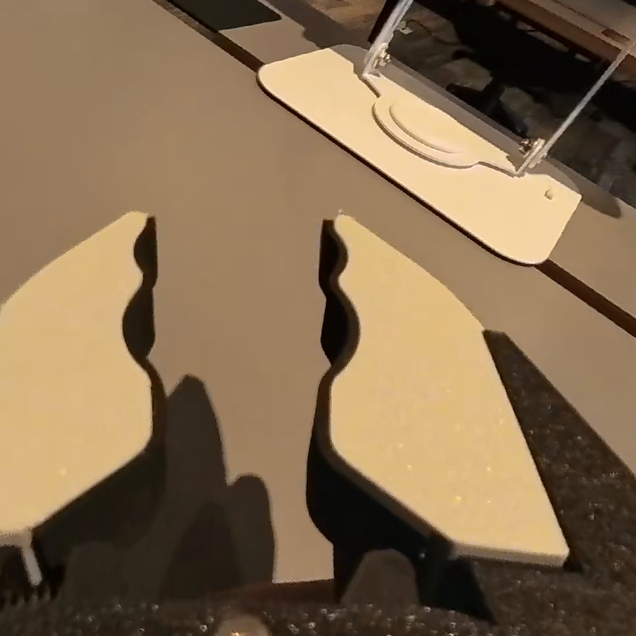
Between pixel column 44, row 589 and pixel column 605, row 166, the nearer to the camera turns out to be pixel column 44, row 589.
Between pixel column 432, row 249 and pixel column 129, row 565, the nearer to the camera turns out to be pixel column 129, row 565.
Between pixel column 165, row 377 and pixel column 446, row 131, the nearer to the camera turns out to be pixel column 165, row 377.
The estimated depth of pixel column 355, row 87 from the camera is forty-two centimetres.
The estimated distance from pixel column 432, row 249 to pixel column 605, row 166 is three hundred centimetres.
